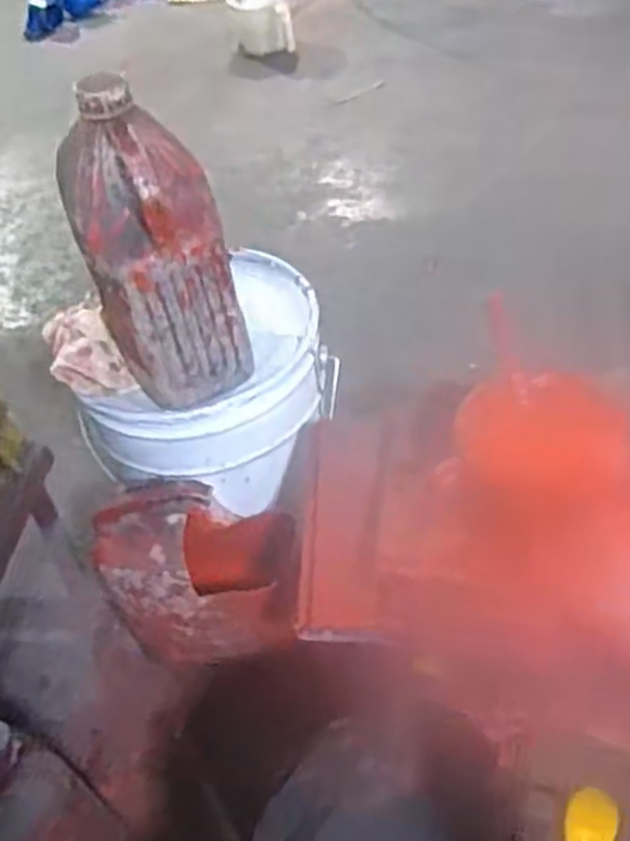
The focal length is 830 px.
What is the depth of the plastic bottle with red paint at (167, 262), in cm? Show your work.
Edge pixels: (93, 73), (209, 402)
Real size ≈ 33.1 cm
Apparent size = sqrt((209 - 93)^2 + (402 - 73)^2) = 349 px
Depth = focal length * real size / apparent size = 830 * 33.1 / 349 = 78.7 cm
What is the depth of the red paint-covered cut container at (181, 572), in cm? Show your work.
Edge pixels: (93, 566), (294, 566)
Real size ≈ 22.3 cm
Apparent size = 294 - 93 = 201 px
Depth = focal length * real size / apparent size = 830 * 22.3 / 201 = 92.1 cm
